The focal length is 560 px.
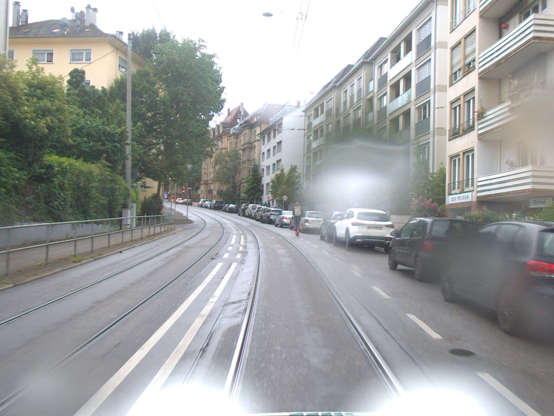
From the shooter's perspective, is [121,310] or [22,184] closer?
[121,310]

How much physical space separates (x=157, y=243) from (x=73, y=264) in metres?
8.97

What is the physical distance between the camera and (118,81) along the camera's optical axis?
53.0 meters

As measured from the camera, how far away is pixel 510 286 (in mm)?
7516

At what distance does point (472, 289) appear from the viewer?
345 inches

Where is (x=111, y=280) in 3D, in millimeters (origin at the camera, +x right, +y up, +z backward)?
(-3390, -1415, -11658)

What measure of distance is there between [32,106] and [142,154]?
34.0m

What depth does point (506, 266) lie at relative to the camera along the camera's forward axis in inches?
298

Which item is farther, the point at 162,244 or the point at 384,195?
the point at 384,195

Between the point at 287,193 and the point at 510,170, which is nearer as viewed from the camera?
the point at 510,170

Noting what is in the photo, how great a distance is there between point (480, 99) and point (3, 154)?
1986cm

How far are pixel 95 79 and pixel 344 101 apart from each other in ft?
85.8

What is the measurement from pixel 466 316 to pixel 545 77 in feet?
55.2

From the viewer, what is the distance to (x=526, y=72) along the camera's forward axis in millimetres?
23502

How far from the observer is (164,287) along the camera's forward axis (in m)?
10.7

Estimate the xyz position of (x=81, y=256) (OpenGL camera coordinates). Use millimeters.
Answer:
(-5398, -1277, -15734)

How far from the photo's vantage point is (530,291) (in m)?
6.90

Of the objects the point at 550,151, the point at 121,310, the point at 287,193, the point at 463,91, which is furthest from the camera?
the point at 287,193

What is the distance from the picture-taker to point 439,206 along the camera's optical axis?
97.3 ft

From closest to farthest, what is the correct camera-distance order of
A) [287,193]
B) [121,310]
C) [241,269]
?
[121,310], [241,269], [287,193]

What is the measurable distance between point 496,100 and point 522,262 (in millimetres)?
20494

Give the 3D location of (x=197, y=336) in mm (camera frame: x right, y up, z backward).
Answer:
(-954, -1459, -6757)

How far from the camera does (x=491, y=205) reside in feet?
83.7
